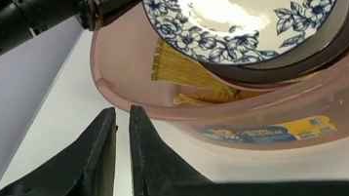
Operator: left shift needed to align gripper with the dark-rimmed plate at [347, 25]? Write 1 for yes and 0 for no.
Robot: 0
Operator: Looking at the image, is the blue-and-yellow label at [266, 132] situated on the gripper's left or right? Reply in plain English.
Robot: That's right.
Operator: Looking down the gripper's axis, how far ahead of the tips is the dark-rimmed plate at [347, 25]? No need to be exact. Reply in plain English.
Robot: 21 centimetres or so.
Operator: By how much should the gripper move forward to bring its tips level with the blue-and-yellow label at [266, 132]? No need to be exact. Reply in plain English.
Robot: The blue-and-yellow label at [266, 132] is 12 centimetres ahead.
